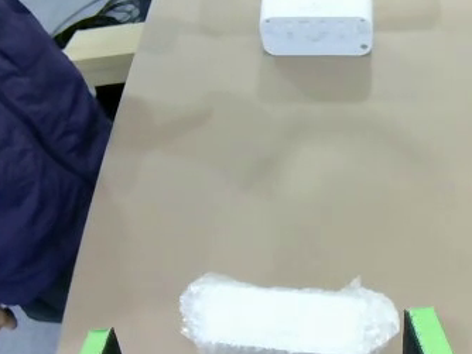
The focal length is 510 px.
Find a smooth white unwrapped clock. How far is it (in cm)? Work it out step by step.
Position in the image: (318, 23)
Edges: (259, 23), (372, 23)
Apparent size = 372 - 259 = 113 px
Real size: about 13.4 cm
Depth = focal length * real size / apparent size = 510 * 13.4 / 113 = 60.5 cm
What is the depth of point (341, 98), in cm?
59.4
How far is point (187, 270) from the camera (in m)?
0.51
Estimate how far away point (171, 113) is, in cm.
62.0
